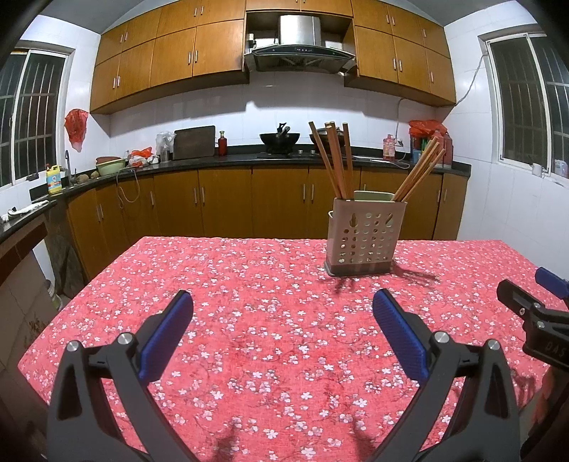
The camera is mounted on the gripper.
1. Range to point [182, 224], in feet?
5.1 ft, roughly.
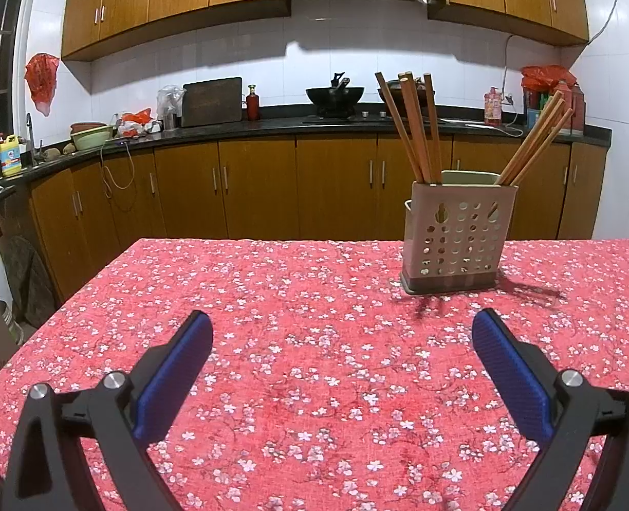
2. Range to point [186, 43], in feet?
5.5 ft, roughly.
